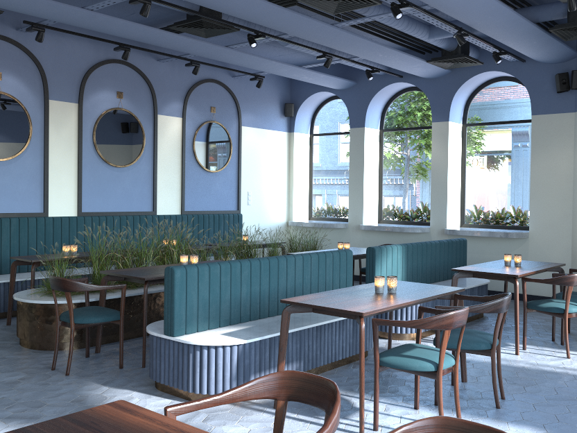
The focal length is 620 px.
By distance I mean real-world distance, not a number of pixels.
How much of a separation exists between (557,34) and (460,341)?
4.69 meters

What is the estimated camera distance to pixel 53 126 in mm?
8194

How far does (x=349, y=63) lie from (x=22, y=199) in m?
5.09

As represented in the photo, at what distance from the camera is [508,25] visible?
6708 millimetres

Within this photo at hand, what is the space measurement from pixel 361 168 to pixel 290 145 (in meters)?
1.72

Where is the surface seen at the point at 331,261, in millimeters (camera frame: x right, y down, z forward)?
(410, 428, 5794)

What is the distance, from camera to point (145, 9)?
20.4 feet

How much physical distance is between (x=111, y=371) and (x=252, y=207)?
6.13 metres

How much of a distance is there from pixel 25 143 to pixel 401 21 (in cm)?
497

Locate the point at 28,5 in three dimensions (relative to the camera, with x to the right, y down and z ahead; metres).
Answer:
(-2.69, -2.19, 6.44)

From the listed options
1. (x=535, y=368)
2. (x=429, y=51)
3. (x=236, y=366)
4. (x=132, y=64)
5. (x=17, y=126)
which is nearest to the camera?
(x=236, y=366)

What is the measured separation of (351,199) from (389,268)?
170 inches

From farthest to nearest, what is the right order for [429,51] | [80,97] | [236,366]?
1. [429,51]
2. [80,97]
3. [236,366]

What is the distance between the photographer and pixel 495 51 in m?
8.25

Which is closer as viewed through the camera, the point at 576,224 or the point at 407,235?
the point at 576,224

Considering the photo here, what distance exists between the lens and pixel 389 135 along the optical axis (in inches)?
427

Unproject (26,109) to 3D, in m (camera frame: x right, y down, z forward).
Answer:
(-3.32, -1.35, 7.88)

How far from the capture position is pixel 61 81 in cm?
825

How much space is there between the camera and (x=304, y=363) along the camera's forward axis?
4.90 m

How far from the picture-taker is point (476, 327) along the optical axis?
6960mm

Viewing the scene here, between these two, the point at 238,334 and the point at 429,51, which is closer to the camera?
the point at 238,334

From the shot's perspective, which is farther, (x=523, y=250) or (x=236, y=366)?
(x=523, y=250)

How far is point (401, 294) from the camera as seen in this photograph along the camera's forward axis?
4524 mm
